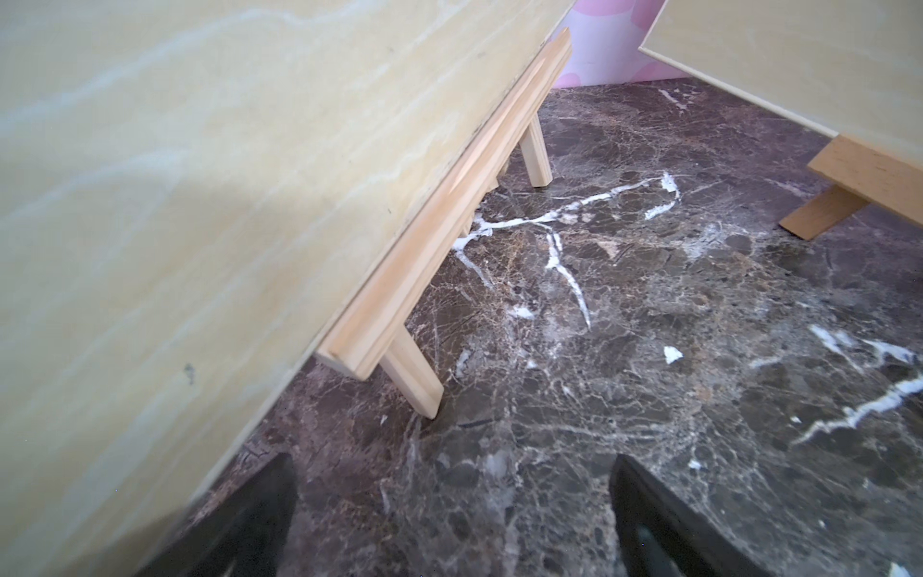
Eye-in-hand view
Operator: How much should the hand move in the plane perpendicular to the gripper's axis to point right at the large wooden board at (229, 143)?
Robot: 4.9 cm to the left, 8.3 cm up
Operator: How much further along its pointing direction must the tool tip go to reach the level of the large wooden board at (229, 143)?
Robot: 1.5 cm
